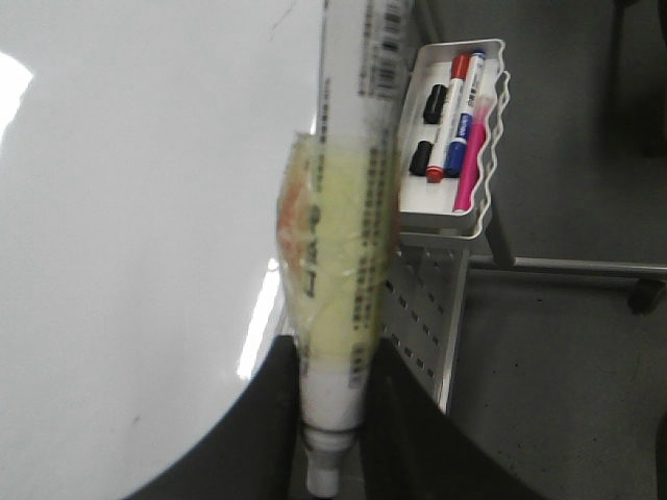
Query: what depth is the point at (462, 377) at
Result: about 41.2 inches
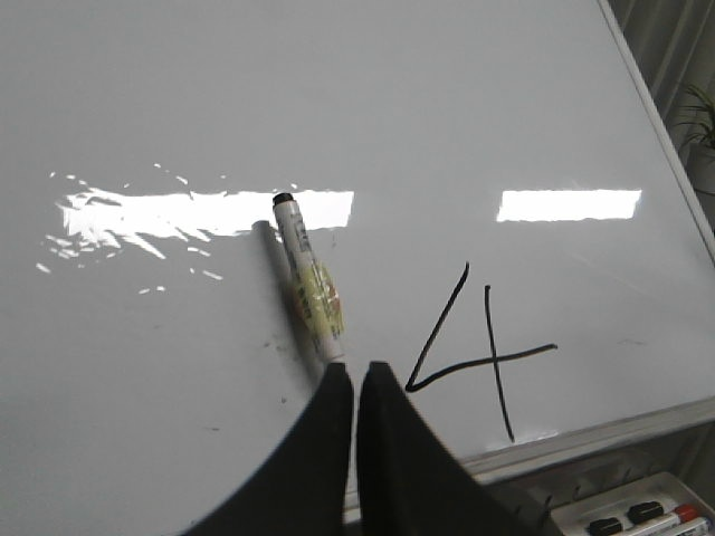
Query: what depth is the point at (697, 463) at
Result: about 24.8 inches
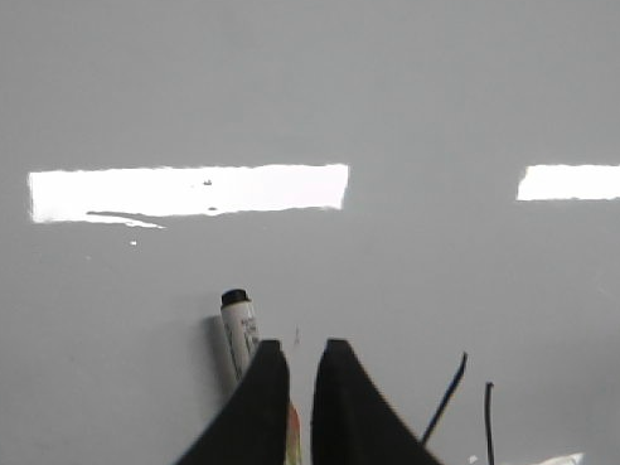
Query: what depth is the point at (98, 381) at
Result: about 11.8 inches
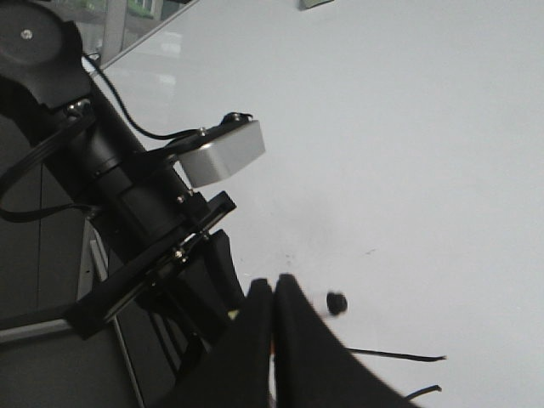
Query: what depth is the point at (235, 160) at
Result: about 8.9 inches
